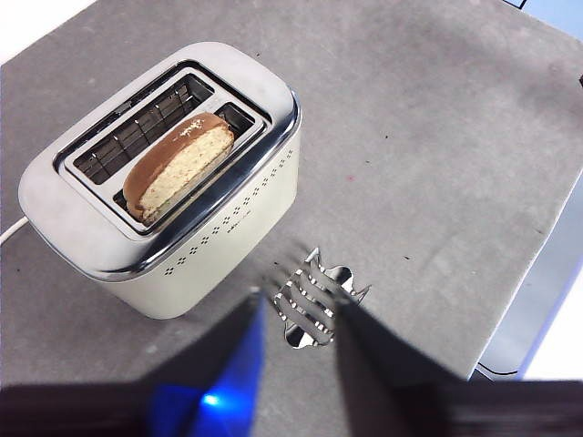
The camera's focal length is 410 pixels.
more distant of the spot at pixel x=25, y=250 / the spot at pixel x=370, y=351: the spot at pixel x=25, y=250
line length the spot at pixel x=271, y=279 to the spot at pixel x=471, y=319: 243 mm
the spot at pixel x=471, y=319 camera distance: 491 mm
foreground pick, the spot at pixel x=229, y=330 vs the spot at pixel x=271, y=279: the spot at pixel x=229, y=330
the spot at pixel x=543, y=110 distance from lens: 624 mm
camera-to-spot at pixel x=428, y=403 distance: 61 mm
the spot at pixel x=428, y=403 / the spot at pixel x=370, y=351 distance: 29 mm
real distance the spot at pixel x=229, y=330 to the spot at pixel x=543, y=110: 676 mm
